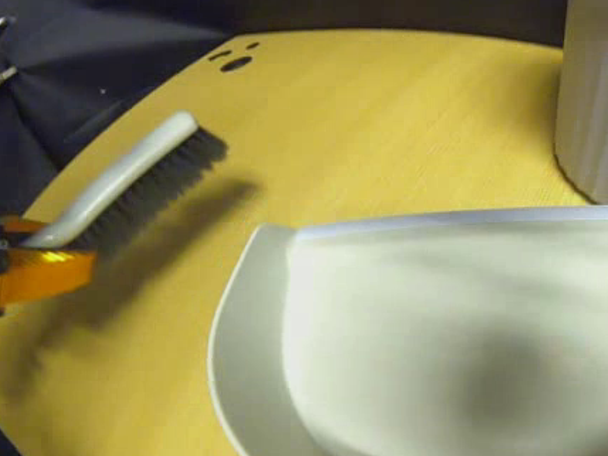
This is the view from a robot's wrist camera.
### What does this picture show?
It shows an orange gripper holding a white brush with dark bristles over a wooden table, next to a large white dustpan.

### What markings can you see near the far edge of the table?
A few small dark oval spots

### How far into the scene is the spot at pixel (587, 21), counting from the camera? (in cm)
21.0

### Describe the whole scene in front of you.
A yellowish wooden table with a curved edge holds a large white dustpan in the foreground. On the left, orange gripper fingers hold a white-handled brush with dark bristles above the table. Part of a pale container stands at the upper right, and the area beyond the table is dark.

